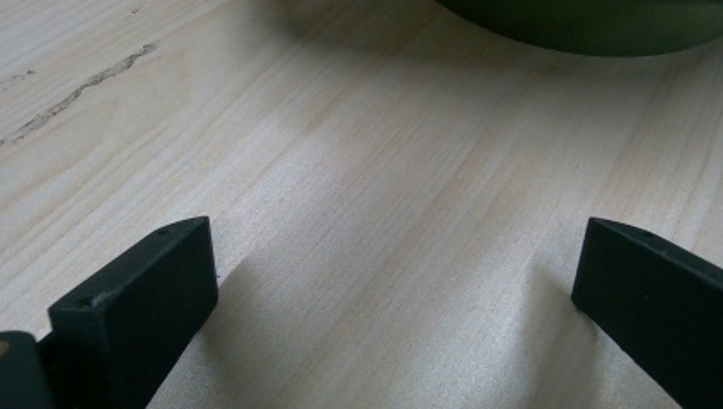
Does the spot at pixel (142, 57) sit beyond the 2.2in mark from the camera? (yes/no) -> yes
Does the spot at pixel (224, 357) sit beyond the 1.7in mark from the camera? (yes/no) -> yes
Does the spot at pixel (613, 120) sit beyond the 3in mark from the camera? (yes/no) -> yes
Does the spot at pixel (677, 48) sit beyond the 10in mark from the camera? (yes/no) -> no
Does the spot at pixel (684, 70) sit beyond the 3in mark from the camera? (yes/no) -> yes
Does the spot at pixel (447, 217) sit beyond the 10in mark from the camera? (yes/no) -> no
